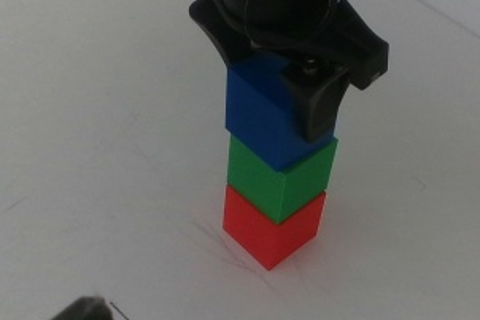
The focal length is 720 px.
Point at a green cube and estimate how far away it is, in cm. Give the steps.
Pixel: (277, 191)
Endpoints: (227, 179), (327, 182)
Span in the image = sqrt((327 - 227)^2 + (182 - 179)^2) = 100 px
Physical span ≈ 6.7 cm
Depth = focal length * physical span / span in the image = 720 * 6.7 / 100 = 48.2 cm
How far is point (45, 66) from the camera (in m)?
0.617
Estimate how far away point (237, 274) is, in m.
0.503
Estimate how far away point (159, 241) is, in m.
0.513
